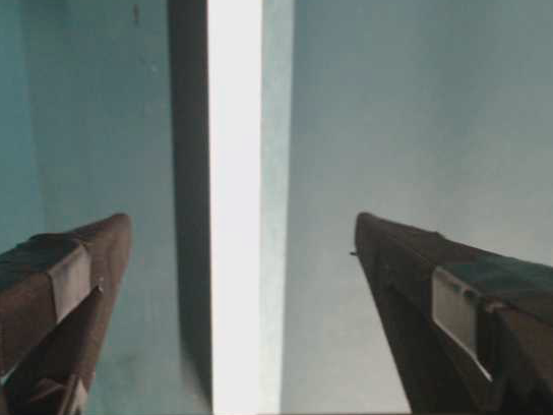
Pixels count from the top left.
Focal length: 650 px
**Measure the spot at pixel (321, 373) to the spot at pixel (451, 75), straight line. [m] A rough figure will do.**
Roughly 0.14 m

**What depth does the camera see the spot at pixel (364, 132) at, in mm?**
Roughly 255 mm

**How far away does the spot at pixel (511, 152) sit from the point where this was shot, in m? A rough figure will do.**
Roughly 0.26 m

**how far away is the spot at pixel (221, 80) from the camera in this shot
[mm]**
Roughly 234 mm

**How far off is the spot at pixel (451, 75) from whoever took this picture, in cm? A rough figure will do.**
Roughly 25 cm

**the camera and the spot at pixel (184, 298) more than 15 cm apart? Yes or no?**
Yes

